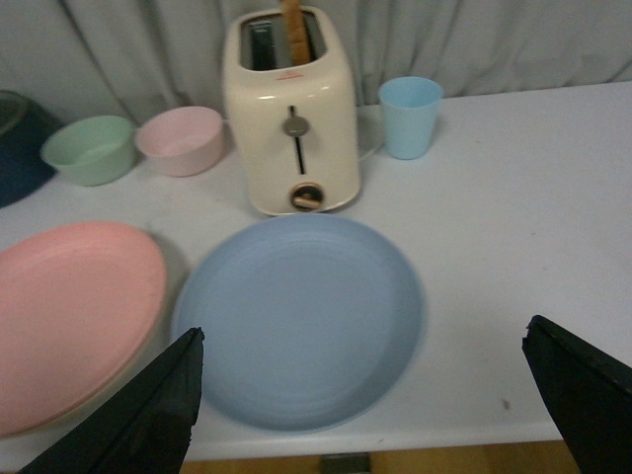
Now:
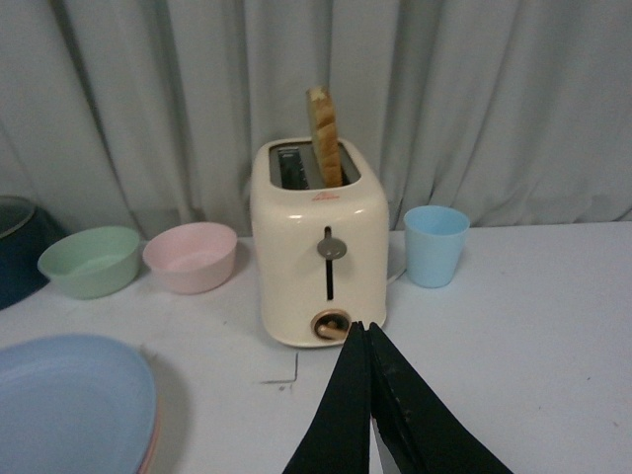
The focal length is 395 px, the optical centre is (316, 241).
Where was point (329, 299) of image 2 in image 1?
[301, 174]
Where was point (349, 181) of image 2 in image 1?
[315, 56]
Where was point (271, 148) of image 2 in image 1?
[242, 24]
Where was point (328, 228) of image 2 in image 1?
[292, 107]
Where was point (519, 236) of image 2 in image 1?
[502, 103]
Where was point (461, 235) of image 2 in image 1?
[433, 106]
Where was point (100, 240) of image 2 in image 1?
[94, 130]
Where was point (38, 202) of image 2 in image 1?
[27, 96]
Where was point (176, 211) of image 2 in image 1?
[161, 96]
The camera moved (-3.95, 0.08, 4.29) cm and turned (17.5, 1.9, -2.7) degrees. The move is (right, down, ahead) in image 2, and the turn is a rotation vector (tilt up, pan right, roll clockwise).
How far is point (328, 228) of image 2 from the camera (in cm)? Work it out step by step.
Match in image 1: (292, 107)
Lens distortion: small
Without the rotation = (292, 107) rotated by (-17.5, -1.9, 2.7) degrees = (284, 231)
Disparity in x = 284 − 328 = -44 px
Pixels from centre = 284 − 316 = -32 px
Depth = (focal length × move right − pixels from centre × move ahead) / disparity = (395 × (-3.95) − (-32) × 4.29) / (-44) = (-1560.25 − (-137.28)) / (-44) = -1422.97 / (-44) = 32.3 cm
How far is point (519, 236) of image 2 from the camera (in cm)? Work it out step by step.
Match in image 1: (502, 103)
Lens distortion: small
Without the rotation = (502, 103) rotated by (-17.5, -1.9, 2.7) degrees = (480, 238)
Disparity in x = 480 − 519 = -39 px
Pixels from centre = 480 − 316 = 164 px
Depth = (focal length × move right − pixels from centre × move ahead) / disparity = (395 × (-3.95) − 164 × 4.29) / (-39) = (-1560.25 − 703.56) / (-39) = -2263.81 / (-39) = 58.0 cm
